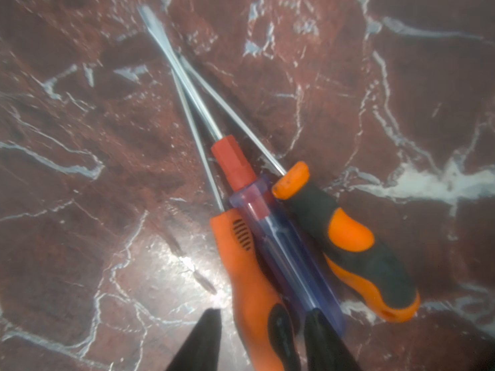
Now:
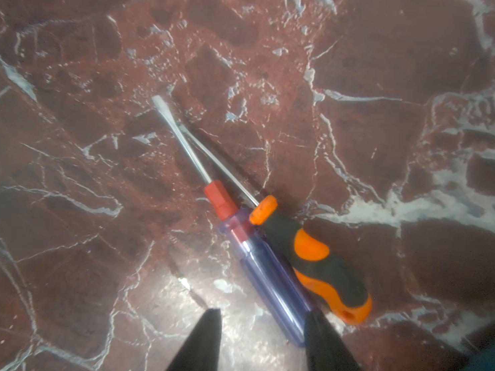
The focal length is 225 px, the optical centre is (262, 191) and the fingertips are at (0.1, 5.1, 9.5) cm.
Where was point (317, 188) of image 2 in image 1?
[360, 153]
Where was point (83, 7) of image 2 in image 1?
out of view
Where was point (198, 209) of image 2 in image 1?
[204, 172]
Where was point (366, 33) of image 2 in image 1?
out of view
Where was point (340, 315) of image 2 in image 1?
[378, 313]
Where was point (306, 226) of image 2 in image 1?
[342, 199]
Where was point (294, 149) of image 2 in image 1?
[334, 99]
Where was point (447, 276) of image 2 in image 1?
out of view
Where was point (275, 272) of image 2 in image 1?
[301, 258]
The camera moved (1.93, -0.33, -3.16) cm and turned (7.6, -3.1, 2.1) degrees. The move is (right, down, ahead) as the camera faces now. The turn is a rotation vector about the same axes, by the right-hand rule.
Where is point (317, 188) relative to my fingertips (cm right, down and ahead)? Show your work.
In image 1: (360, 153)
Lens distortion: small
With the camera's turn undone = (360, 153) rotated by (-7.6, 3.1, -2.1) degrees = (372, 179)
Disparity in x = 372 - 317 = 55 px
Pixels from centre = 372 - 262 = 110 px
Depth = (focal length · move right - pixels from centre · move ahead) / disparity = (225 · 1.93 - 110 · (-3.16)) / 55 = (434.25 - (-347.6)) / 55 = 781.85 / 55 = 14.2 cm
Right of the camera = (x - centre x) · depth / focal length = (317 - 262) · 14.2 / 225 = 3.5 cm
Down from the camera = (y - centre y) · depth / focal length = (188 - 191) · 14.2 / 225 = -0.2 cm
Offset = (right, down, depth) - fingertips = (3.5, -0.2, 14.2) - (0.1, 5.1, 9.5) = (3.4, -5.3, 4.7) cm
Is that point where the fingertips would close? no
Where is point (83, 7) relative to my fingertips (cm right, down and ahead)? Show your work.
In image 1: out of view, so can't triangulate
Estimated depth ≈ 15.7 cm
Right of the camera ≈ -12.5 cm
Down from the camera ≈ -12.1 cm
Offset = (right, down, depth) - fingertips = (-12.5, -12.1, 15.7) - (0.1, 5.1, 9.5) = (-12.6, -17.2, 6.2) cm
Is that point where the fingertips would close? no
